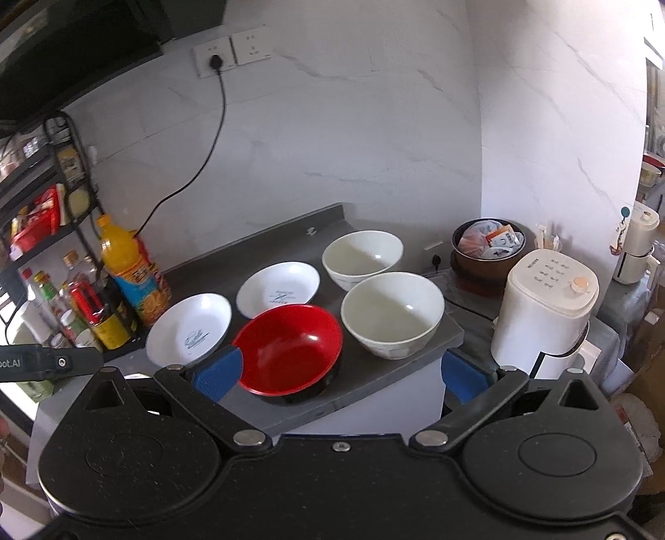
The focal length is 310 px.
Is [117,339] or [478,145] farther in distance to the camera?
[478,145]

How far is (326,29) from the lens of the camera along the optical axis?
59.2 cm

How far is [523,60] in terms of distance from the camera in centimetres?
61.2

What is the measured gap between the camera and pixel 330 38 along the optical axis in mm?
611

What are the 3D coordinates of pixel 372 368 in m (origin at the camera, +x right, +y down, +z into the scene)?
(0.048, 0.148, 0.467)

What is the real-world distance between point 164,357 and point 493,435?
63.3cm

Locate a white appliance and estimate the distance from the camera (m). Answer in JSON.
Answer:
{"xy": [545, 310], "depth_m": 0.493}

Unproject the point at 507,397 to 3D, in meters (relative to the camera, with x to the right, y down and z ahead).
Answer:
(0.044, 0.033, 0.068)

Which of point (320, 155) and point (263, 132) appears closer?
point (263, 132)

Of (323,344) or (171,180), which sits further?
(171,180)

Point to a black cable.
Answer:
(210, 153)

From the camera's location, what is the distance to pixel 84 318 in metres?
0.54

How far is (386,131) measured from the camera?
2.651 ft

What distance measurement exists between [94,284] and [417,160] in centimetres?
94.3

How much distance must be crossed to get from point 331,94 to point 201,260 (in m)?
0.55

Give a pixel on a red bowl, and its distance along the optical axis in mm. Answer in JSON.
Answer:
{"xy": [290, 347], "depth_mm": 495}

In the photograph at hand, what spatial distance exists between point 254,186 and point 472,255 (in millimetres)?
646

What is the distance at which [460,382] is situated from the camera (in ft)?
0.35

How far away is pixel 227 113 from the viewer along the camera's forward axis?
24.48 inches

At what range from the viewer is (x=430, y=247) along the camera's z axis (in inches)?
43.47
